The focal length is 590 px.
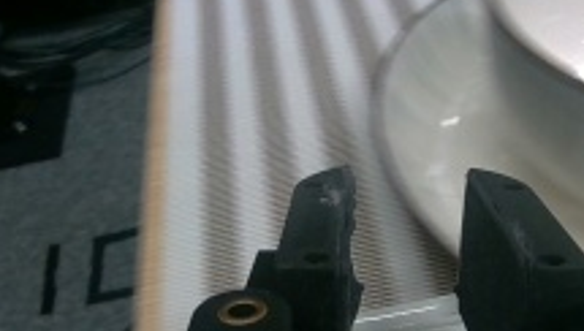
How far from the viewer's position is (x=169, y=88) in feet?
0.86

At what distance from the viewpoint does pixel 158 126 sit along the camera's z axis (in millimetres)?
247

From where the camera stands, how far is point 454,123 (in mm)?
209

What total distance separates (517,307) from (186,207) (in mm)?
153

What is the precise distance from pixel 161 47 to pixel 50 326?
81.5 cm

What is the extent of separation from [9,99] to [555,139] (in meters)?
1.34

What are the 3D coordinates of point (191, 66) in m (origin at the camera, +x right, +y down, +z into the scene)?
(-0.044, -0.044, 0.273)

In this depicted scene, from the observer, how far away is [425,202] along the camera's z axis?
0.16 m

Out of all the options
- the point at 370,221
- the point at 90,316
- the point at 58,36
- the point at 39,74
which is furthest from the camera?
the point at 58,36

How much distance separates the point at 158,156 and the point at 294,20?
0.10 meters

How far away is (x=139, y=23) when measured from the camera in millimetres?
1557

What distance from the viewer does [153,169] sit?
229mm

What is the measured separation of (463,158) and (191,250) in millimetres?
97

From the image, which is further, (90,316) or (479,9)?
(90,316)

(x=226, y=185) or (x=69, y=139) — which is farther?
(x=69, y=139)

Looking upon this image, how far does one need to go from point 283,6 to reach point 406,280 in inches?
6.65

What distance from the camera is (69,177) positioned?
119.9 centimetres

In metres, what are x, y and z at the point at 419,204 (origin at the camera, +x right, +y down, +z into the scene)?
(0.034, 0.011, 0.156)

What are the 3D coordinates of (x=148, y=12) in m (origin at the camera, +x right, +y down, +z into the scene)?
(-0.365, -0.393, 1.585)

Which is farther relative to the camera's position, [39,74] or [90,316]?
[39,74]

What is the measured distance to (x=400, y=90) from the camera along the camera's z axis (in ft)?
0.65

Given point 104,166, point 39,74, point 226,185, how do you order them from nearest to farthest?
point 226,185
point 104,166
point 39,74

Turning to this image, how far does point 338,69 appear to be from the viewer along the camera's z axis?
0.25 metres
